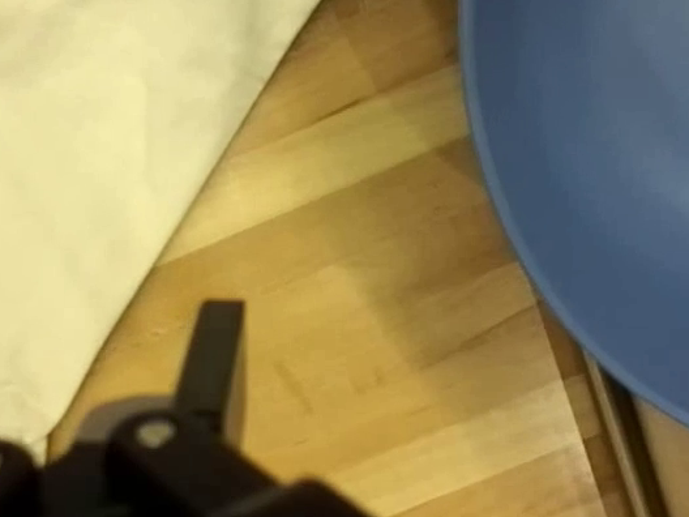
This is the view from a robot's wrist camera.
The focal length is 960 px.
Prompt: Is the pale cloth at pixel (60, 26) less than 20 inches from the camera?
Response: Yes.

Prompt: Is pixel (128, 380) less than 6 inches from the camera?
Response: No.

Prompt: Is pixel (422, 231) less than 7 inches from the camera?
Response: No.

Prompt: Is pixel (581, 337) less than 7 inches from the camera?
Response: No.

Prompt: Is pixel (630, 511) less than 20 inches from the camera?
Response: Yes.

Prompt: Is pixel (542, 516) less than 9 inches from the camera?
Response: No.

